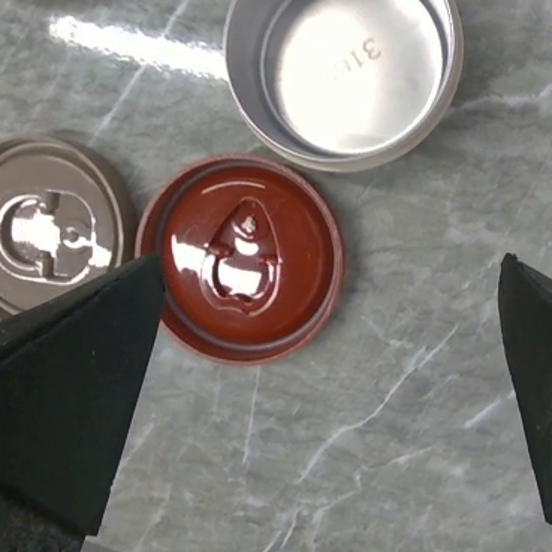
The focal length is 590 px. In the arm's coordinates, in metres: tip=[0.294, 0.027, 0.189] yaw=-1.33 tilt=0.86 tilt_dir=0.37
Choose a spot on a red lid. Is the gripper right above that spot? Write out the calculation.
Red lid: pixel (249, 243)
Spot straight below the gripper: (389, 223)
Gap right in the image ≈ -0.078 m
Gap up in the image ≈ -0.012 m
Image right, in the arm's axes = (cos(yaw), sin(yaw)) = (cos(-1.33), sin(-1.33)) = (0.238, -0.971)
Image up, in the arm's axes = (-sin(yaw), cos(yaw)) = (0.971, 0.238)
Move = gap right × image right + gap up × image up = -0.078 × (0.238, -0.971) + (-0.012) × (0.971, 0.238) = (-0.030, 0.073) m
Target = tip + move = (0.294, 0.027) + (-0.030, 0.073) = (0.264, 0.100) m
Distance to move = √((-0.030)² + 0.073²) = 0.079 m
Lined up (within 0.02 m)? 0.079 ≥ 0.02, so no
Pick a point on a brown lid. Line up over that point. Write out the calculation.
Brown lid: pixel (39, 216)
Spot straight below the gripper: (389, 223)
Gap right in the image ≈ -0.209 m
Gap up in the image ≈ 0.002 m
Image right, in the arm's axes = (cos(yaw), sin(yaw)) = (cos(-1.33), sin(-1.33)) = (0.238, -0.971)
Image up, in the arm's axes = (-sin(yaw), cos(yaw)) = (0.971, 0.238)
Move = gap right × image right + gap up × image up = -0.209 × (0.238, -0.971) + 0.002 × (0.971, 0.238) = (-0.048, 0.203) m
Target = tip + move = (0.294, 0.027) + (-0.048, 0.203) = (0.246, 0.230) m
Distance to move = √((-0.048)² + 0.203²) = 0.209 m
Lined up before the move (within 0.02 m)? 0.209 ≥ 0.02, so no
